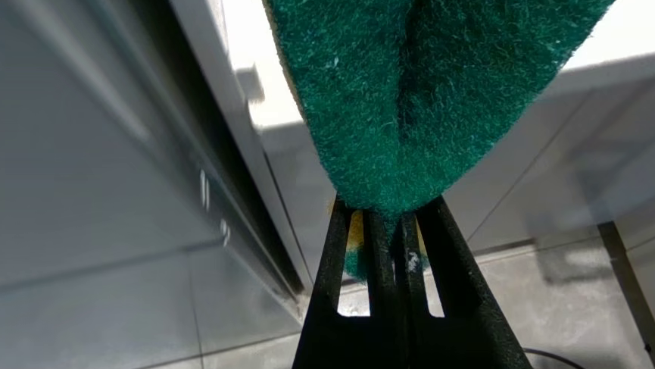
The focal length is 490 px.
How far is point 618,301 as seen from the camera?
38.69 inches

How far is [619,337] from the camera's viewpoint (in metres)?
0.958

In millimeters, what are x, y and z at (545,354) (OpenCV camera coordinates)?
(432, 337, 950)

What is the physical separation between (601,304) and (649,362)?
135mm

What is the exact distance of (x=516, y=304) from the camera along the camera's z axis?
98.6 cm

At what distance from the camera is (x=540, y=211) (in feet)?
2.670

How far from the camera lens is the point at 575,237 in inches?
40.53

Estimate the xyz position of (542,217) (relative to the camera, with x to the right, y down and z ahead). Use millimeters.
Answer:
(380, 59, 850)

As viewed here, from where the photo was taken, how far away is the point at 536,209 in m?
0.798

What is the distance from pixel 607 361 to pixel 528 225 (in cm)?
33.7

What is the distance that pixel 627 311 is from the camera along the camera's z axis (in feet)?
3.202

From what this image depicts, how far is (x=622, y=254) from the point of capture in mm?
1017

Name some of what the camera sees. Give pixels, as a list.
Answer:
- green scouring sponge (443, 42)
